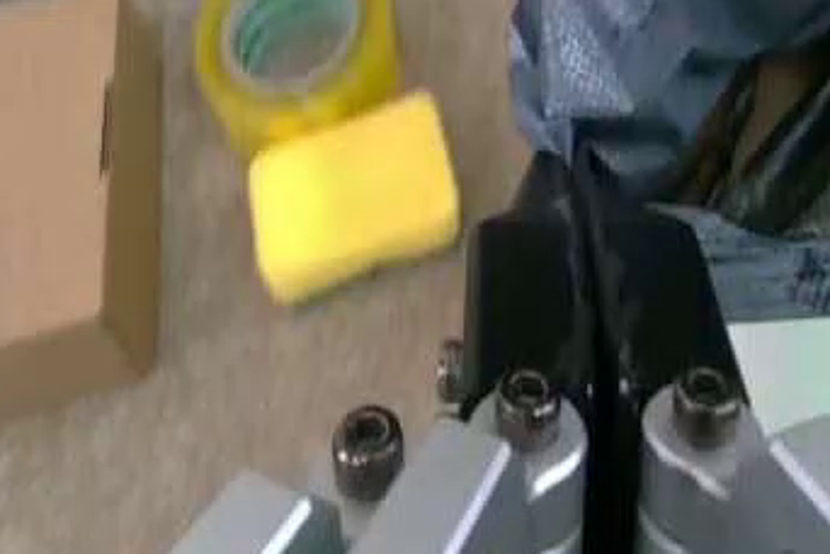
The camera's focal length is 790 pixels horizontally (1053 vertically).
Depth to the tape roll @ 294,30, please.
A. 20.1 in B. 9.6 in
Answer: A. 20.1 in
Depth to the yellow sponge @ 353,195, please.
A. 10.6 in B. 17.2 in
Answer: B. 17.2 in
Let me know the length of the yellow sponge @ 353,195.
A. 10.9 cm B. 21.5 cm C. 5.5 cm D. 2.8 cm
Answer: A. 10.9 cm
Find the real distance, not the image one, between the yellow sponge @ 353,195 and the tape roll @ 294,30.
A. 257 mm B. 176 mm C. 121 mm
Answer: C. 121 mm
